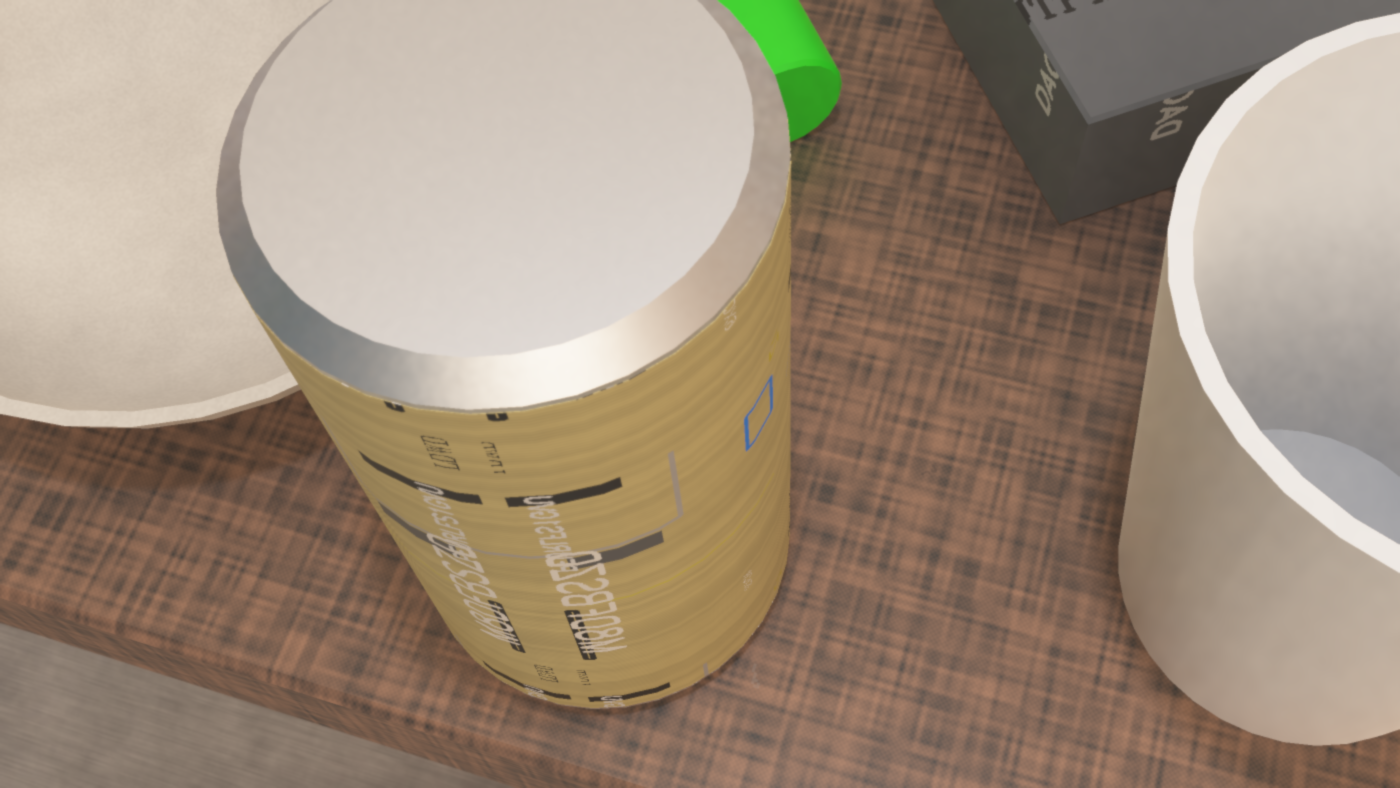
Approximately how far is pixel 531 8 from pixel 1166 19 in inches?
6.03

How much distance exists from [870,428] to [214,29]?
0.557ft

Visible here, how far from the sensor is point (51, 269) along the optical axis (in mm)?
306

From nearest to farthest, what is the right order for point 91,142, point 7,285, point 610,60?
1. point 610,60
2. point 7,285
3. point 91,142

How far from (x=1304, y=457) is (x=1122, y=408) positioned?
3.3cm

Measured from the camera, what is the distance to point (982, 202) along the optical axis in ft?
1.008

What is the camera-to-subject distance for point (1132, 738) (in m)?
0.256

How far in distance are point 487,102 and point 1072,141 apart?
147 mm

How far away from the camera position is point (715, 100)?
0.170 meters

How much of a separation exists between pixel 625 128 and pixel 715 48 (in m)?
0.015

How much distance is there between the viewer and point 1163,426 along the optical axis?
20.1 cm

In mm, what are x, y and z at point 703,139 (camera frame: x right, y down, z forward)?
(0, -28, 167)

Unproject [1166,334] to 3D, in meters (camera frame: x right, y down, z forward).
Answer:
(0.058, -0.007, 0.189)

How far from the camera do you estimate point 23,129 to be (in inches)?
12.53

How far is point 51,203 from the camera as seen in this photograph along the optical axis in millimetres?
314

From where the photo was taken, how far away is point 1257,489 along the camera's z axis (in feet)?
0.577

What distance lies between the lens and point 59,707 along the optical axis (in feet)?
3.675

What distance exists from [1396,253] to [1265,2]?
71 mm

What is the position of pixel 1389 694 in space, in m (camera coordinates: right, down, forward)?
(0.094, 0.041, 0.206)

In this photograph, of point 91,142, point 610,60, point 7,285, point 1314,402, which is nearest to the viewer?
point 610,60

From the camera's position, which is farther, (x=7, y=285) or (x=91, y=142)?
(x=91, y=142)

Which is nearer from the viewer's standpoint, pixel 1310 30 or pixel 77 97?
pixel 1310 30
